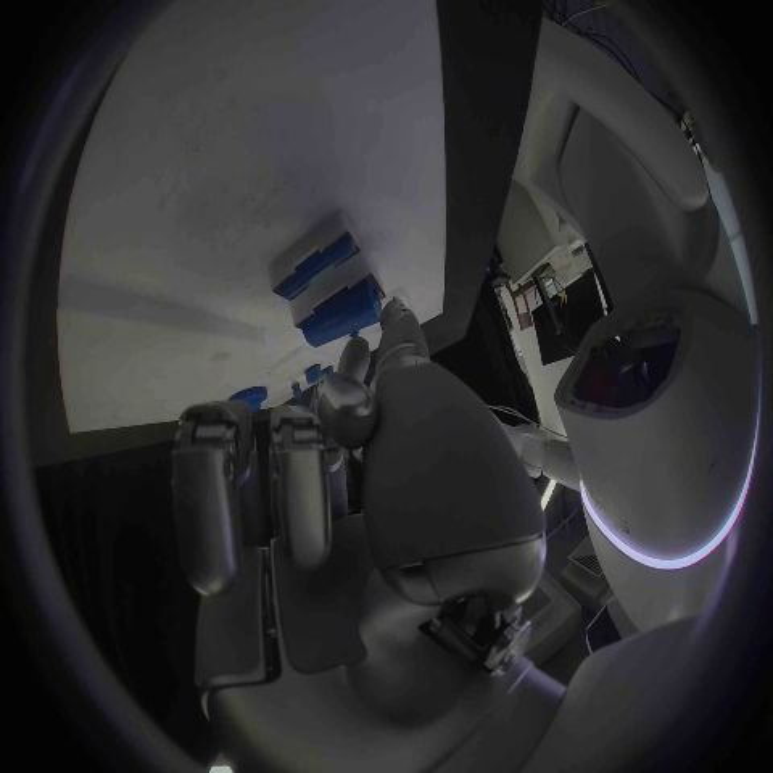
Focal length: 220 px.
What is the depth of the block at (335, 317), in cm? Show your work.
Real size: about 6.3 cm
Edges: (303, 334), (381, 295)
Size in pixels = sqrt((381 - 303)^2 + (334 - 295)^2) = 87 px
Depth = focal length * real size / size in pixels = 220 * 6.3 / 87 = 15.9 cm
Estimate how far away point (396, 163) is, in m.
0.090
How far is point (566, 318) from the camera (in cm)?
97.4
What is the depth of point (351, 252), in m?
0.115
